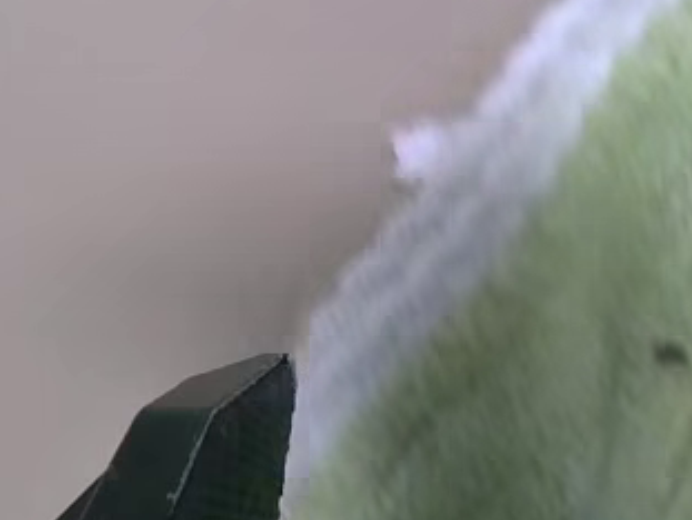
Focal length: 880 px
what is distance of point <515, 356> to the camera
[inches]

4.2 inches

Kindly provide the distance between point <512, 303> and point <163, 447>. [inches]

2.0 inches

I'm wondering how far point <515, 356> is from point <628, 334>. [inches]

0.6 inches

Is it point <628, 334> or point <163, 447> that's closer to the camera?

point <163, 447>

Which is at less depth: point <254, 490> or point <512, 303>?

point <254, 490>

Under 8.5 inches from the camera, point <225, 372>? Write 1 for yes and 0 for no.

1

What is the distance between point <225, 372> and point <254, 490>, measured point to point in inches?

0.5 inches

Tell me the distance between the camera and point <561, 76>. [inches]

4.9 inches

